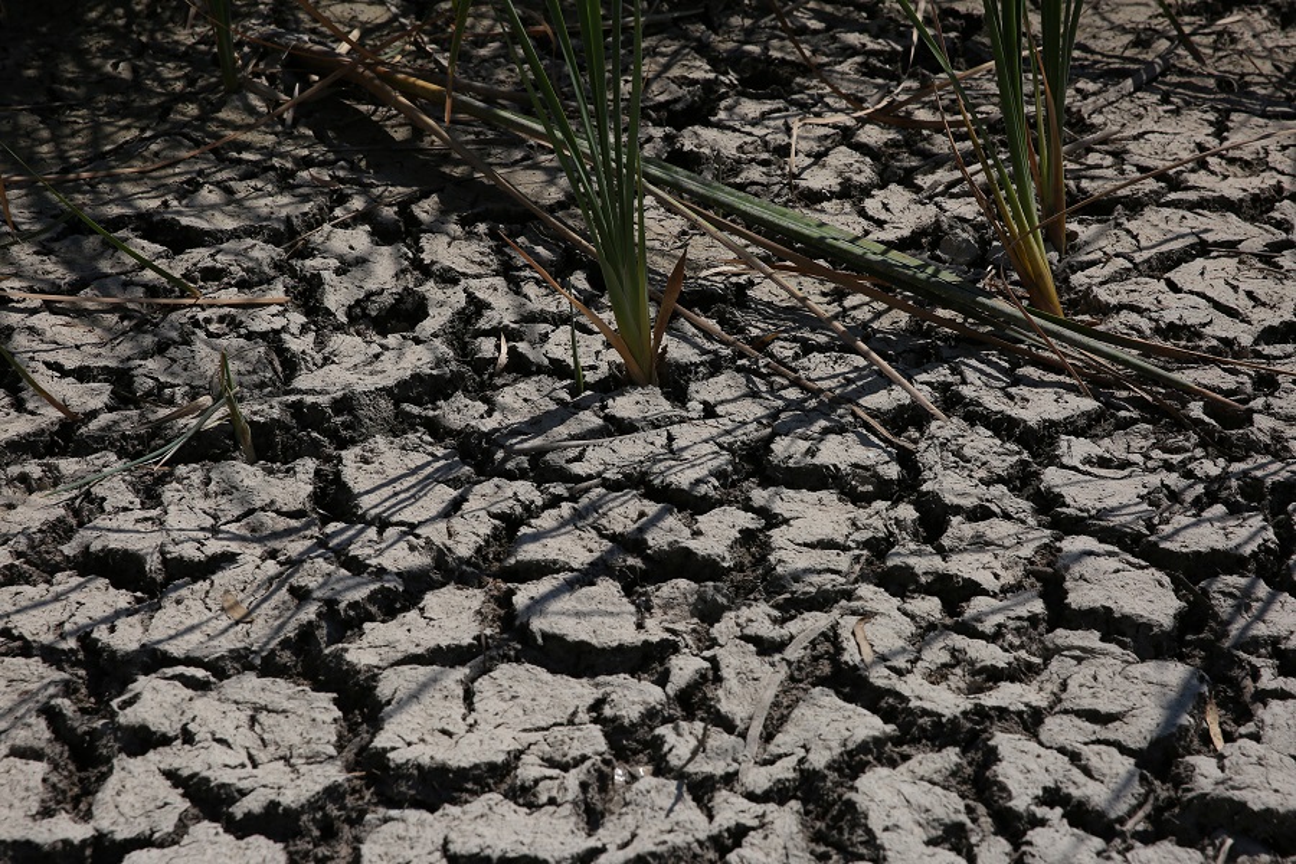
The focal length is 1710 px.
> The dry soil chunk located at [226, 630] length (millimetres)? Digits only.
168
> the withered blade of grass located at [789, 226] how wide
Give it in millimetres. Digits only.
20
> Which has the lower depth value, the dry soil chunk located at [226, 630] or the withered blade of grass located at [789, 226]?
dry soil chunk
